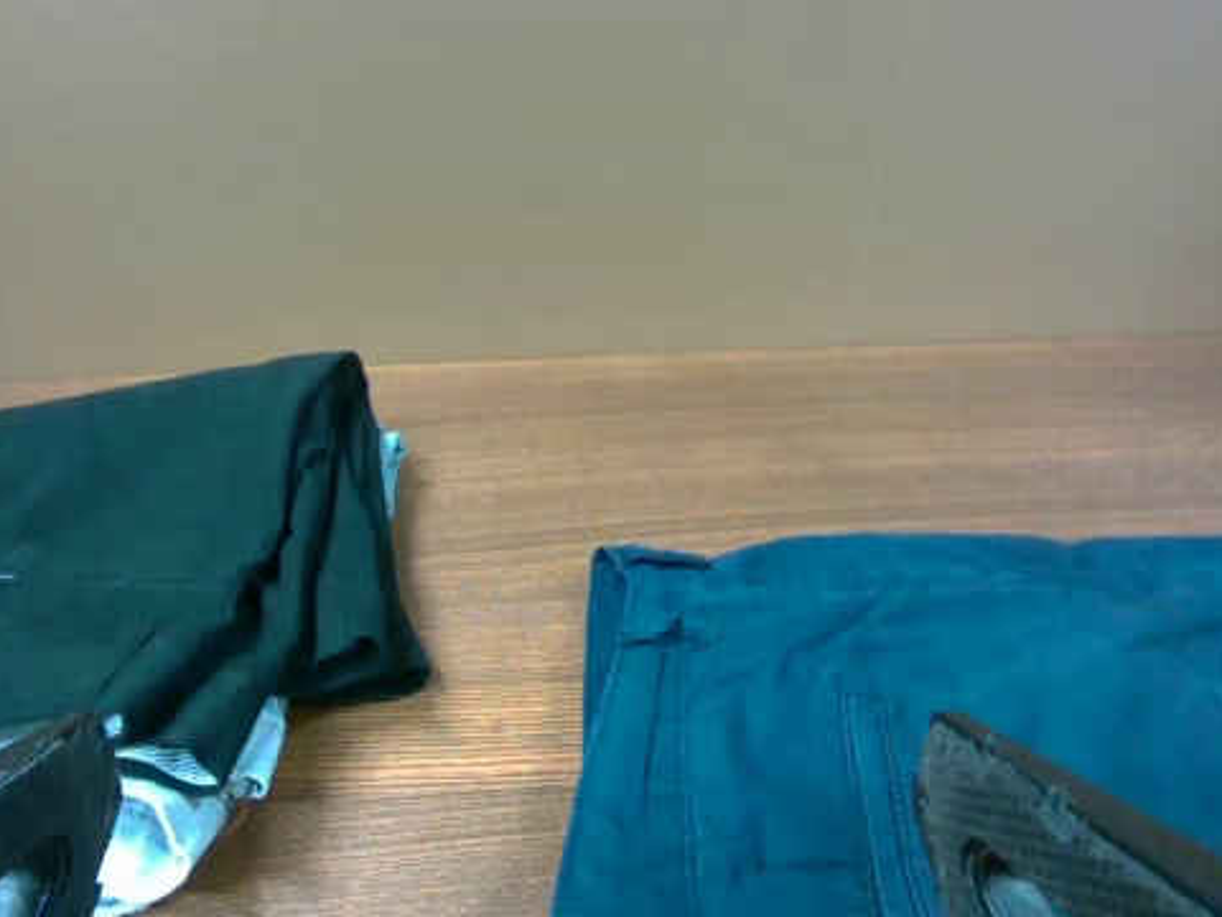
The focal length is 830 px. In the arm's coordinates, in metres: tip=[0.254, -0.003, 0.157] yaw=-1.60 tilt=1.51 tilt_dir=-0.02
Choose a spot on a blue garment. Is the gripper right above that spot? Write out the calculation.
Blue garment: at (1136, 650)
Spot straight below the gripper: below the picture
Gap right in the picture ≈ 0.239 m
Gap up in the picture ≈ 0.179 m
Picture right, in the arm's axes = (cos(yaw), sin(yaw)) = (cos(-1.60), sin(-1.60)) = (-0.029, -1.000)
Picture up, in the arm's axes = (-sin(yaw), cos(yaw)) = (1.000, -0.029)
Move = gap right × picture right + gap up × picture up = 0.239 × (-0.029, -1.000) + 0.179 × (1.000, -0.029) = (0.172, -0.244) m
Target = tip + move = (0.254, -0.003) + (0.172, -0.244) = (0.426, -0.247) m
Length of the move = √(0.172² + (-0.244)²) = 0.299 m
Lined up (within 0.02 m)? 0.299 ≥ 0.02, so no
